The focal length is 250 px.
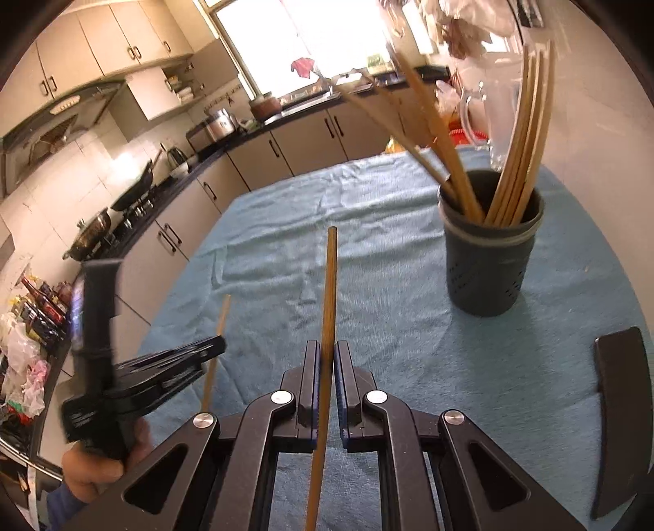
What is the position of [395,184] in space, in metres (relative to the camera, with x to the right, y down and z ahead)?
(0.117, -0.158, 0.370)

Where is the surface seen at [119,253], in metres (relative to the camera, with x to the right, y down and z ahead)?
(-0.831, -0.119, 0.773)

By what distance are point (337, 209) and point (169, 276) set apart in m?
0.965

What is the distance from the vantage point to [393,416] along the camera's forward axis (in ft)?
0.207

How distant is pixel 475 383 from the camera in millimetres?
152

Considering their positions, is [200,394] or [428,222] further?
[428,222]

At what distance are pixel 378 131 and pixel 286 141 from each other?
1.756 ft

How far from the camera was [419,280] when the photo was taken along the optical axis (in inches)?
9.28

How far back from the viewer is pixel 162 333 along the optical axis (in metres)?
0.340

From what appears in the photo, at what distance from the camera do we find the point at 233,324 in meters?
0.293

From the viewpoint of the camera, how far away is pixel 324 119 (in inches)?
46.15

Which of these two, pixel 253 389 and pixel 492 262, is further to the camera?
pixel 253 389

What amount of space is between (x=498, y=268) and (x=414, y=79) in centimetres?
14.7

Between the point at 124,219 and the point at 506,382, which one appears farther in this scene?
the point at 124,219

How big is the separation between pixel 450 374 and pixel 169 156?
6.665 ft

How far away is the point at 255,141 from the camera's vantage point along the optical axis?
1.330m

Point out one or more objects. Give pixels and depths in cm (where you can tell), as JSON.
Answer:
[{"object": "holder", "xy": [490, 266], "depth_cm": 14.0}, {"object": "glass jug", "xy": [486, 119]}]

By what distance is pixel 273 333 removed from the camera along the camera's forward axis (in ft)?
0.858
